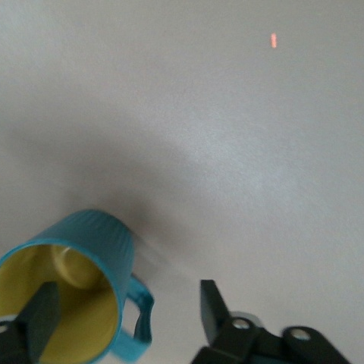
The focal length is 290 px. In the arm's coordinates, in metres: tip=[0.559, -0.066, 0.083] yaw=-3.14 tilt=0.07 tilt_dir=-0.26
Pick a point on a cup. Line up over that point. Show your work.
Cup: pixel (93, 236)
Going straight down, the gripper lands at: (141, 242)
Offset right in the image ≈ -0.025 m
Offset up in the image ≈ 0.023 m
Image right, in the arm's axes = (cos(yaw), sin(yaw)) = (cos(-3.14), sin(-3.14)) = (-1.000, -0.002)
Image up, in the arm's axes = (-sin(yaw), cos(yaw)) = (0.002, -1.000)
Move = offset right × image right + offset up × image up = -0.025 × (-1.000, -0.002) + 0.023 × (0.002, -1.000) = (0.025, -0.023) m
New position = tip + move = (0.559, -0.066) + (0.025, -0.023) = (0.584, -0.089) m
Length of the move = √(0.025² + (-0.023)²) = 0.034 m
Lined up already (within 0.02 m)? 0.034 ≥ 0.02, so no
